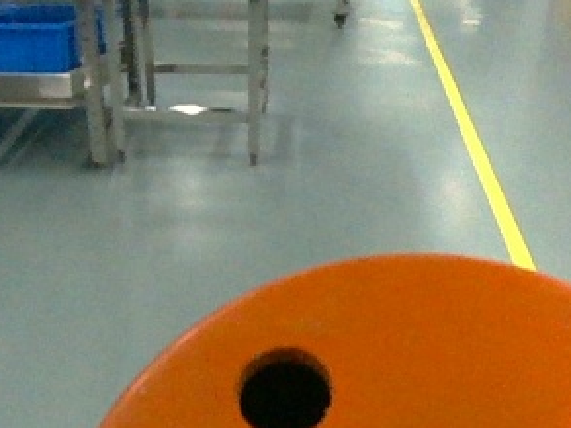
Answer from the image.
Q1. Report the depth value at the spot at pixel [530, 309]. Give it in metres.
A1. About 0.083 m from the camera.

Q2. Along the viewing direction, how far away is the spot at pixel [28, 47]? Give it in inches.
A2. Estimated at 95.7 in.

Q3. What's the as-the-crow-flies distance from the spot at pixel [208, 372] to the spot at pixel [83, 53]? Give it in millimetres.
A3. Just about 2567 mm.

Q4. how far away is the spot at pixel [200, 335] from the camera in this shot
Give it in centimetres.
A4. The camera is 8.2 cm from the spot at pixel [200, 335].

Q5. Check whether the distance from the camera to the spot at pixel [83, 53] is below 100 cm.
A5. no

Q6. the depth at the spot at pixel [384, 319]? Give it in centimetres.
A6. It's 8.3 cm away.

